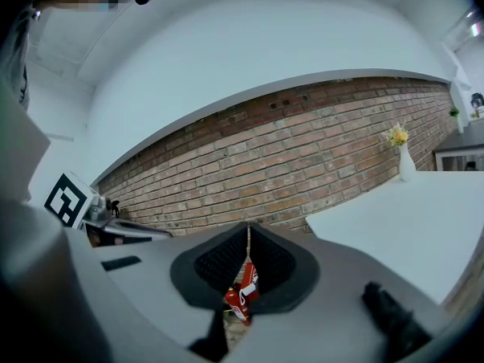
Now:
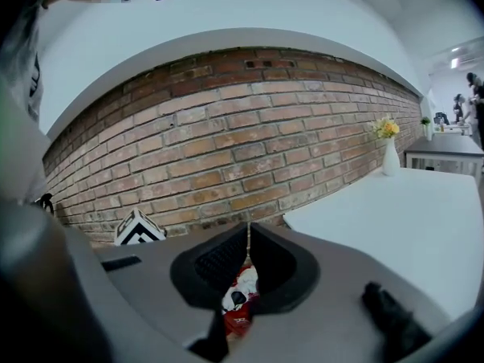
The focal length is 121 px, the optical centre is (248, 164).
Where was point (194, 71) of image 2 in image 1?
[235, 117]
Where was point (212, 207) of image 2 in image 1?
[253, 210]
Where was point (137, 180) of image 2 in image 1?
[201, 191]
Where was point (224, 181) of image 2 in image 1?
[261, 192]
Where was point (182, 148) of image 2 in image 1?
[233, 170]
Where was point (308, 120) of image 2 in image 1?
[322, 142]
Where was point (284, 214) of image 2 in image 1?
[306, 217]
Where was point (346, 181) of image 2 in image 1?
[363, 189]
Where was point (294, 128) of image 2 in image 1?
[310, 150]
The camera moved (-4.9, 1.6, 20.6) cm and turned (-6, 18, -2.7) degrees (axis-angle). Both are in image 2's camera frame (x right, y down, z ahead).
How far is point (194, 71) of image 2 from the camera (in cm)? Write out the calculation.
Match in image 1: (235, 117)
Lens distortion: too large to triangulate
Depth ≈ 39.2 cm
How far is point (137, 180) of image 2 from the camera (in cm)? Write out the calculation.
Match in image 1: (201, 191)
Lens distortion: too large to triangulate
Depth ≈ 38.5 cm
